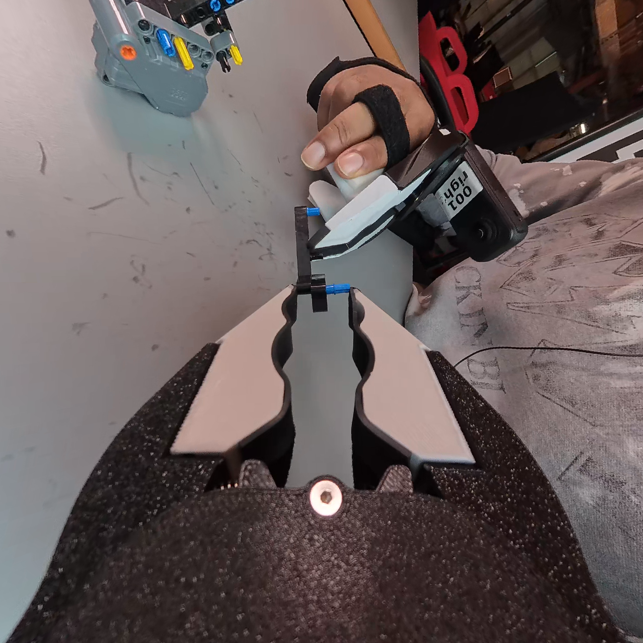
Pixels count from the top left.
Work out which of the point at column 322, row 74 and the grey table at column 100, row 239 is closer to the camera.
The grey table at column 100, row 239.

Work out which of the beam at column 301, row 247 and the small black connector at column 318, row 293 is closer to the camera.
The small black connector.

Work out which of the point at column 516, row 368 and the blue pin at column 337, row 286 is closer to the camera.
The blue pin at column 337, row 286.

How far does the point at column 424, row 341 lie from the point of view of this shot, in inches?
11.2 in.

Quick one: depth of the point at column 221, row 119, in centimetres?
19.4 cm.

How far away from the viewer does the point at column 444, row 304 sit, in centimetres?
30.7 cm.

